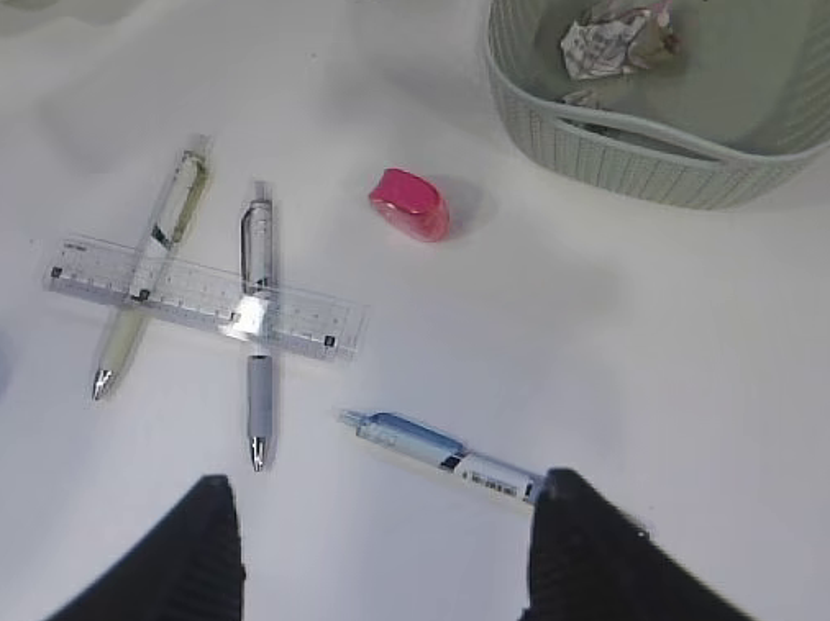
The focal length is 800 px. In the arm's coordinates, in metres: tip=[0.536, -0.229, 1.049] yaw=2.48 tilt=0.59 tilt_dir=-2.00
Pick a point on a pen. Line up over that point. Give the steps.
Pen: at (453, 461)
Spot straight below the gripper: (456, 461)
Gap right in the picture ≈ -0.001 m
Gap up in the picture ≈ 0.000 m
Picture right, in the arm's axes = (cos(yaw), sin(yaw)) = (cos(2.48), sin(2.48)) = (-0.789, 0.614)
Picture up, in the arm's axes = (-sin(yaw), cos(yaw)) = (-0.614, -0.789)
Move = gap right × picture right + gap up × picture up = -0.001 × (-0.789, 0.614) + 0.000 × (-0.614, -0.789) = (0.001, -0.001) m
New position = tip + move = (0.536, -0.229) + (0.001, -0.001) = (0.537, -0.230) m
Length of the move = √(0.001² + (-0.001)²) = 0.001 m
Lined up before moving (within 0.02 m)? 0.001 < 0.02, so yes
